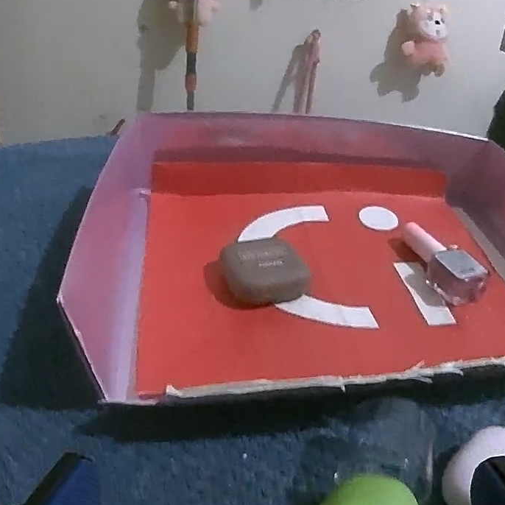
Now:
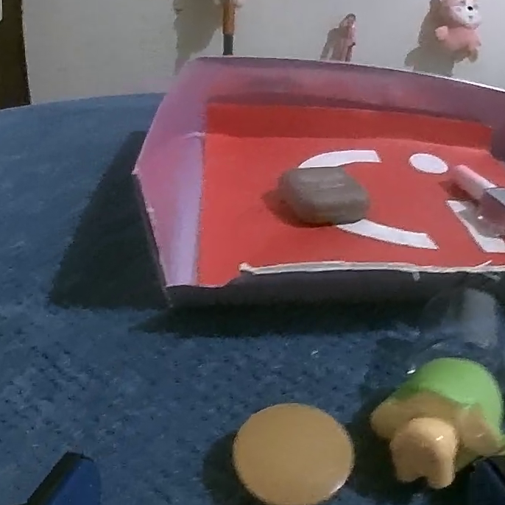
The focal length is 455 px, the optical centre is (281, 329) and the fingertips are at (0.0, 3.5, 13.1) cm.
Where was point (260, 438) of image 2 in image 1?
out of view
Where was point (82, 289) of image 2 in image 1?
[28, 385]
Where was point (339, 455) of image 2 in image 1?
out of view
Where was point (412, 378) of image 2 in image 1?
[334, 493]
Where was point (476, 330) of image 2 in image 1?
[397, 448]
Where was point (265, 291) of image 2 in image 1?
[194, 403]
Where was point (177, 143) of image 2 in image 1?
[118, 215]
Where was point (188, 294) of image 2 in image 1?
[121, 406]
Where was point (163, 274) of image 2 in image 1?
[98, 383]
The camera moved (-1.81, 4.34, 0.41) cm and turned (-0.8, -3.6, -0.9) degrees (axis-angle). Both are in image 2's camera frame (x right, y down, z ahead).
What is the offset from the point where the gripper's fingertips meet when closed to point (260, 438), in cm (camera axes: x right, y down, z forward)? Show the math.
Same point in image 1: out of view, so can't triangulate
Estimated depth ≈ 14.3 cm
Right of the camera = (x - centre x) × depth / focal length = (260 - 281) × 14.3 / 455 = -0.7 cm
Down from the camera = (y - centre y) × depth / focal length = (438 - 329) × 14.3 / 455 = 3.4 cm
Offset = (right, down, depth) - fingertips = (-0.7, 3.4, 14.3) - (0.0, 3.5, 13.1) = (-0.7, -0.1, 1.2) cm
Between the fingers? maybe
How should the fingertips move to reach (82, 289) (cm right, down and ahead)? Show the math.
Same point in image 1: (28, 385)
Lens distortion: too large to triangulate
Estimated depth ≈ 20.8 cm
Right of the camera ≈ -9.8 cm
Down from the camera ≈ -2.0 cm
Offset = (right, down, depth) - fingertips = (-9.8, -2.0, 20.8) - (0.0, 3.5, 13.1) = (-9.8, -5.5, 7.7) cm
Between the fingers? no
